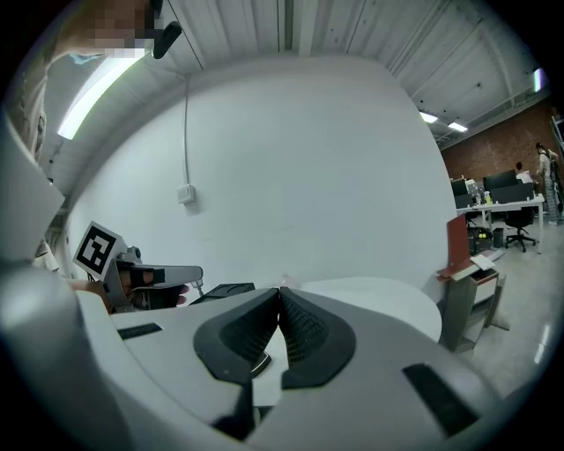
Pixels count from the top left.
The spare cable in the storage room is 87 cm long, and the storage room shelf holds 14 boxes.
How far into the scene is the table near (379,295), counting from the camera? Reply in plain English. It's about 13.0 inches away.
If I'm looking through this camera, how far away is point (396,140)? Reply in plain English. The depth is 26.3 inches.
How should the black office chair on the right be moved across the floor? Roll it gently by its backrest
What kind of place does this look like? An indoor workspace or office
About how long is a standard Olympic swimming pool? 50 metres
Range to point (201,236)? Reply in plain English. Maybe 25.3 inches.
If you measured straight from point (169,182) to the table near (379,295) with a ruler, what would you get? Reply in plain English. roughly 45.1 inches
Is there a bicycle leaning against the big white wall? No, there is no bicycle against the white wall.
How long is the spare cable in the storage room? The spare cable is 87 cm long.
